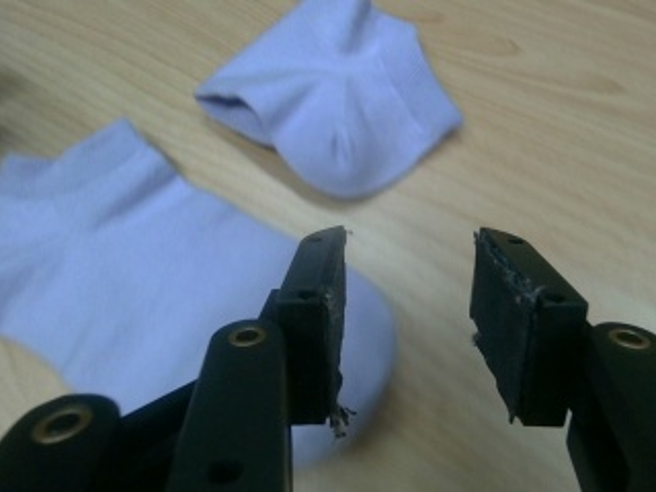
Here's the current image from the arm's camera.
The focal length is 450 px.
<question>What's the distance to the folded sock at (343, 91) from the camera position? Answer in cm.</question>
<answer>17.7 centimeters</answer>
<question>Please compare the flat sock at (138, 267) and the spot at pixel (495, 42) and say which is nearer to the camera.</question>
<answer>the flat sock at (138, 267)</answer>
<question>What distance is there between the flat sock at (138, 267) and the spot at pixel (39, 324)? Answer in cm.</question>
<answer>3.8 centimeters</answer>
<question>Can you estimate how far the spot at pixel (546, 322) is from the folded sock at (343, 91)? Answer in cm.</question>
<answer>13.4 centimeters</answer>
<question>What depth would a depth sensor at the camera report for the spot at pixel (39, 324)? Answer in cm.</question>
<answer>16.5 centimeters</answer>
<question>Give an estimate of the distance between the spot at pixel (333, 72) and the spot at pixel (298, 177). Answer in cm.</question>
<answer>4.5 centimeters</answer>
